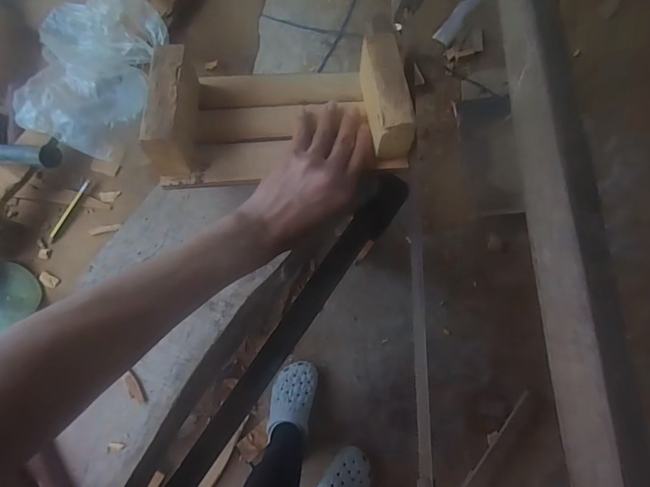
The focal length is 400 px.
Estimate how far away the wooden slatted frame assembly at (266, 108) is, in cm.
42.0
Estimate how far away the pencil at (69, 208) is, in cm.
51.2
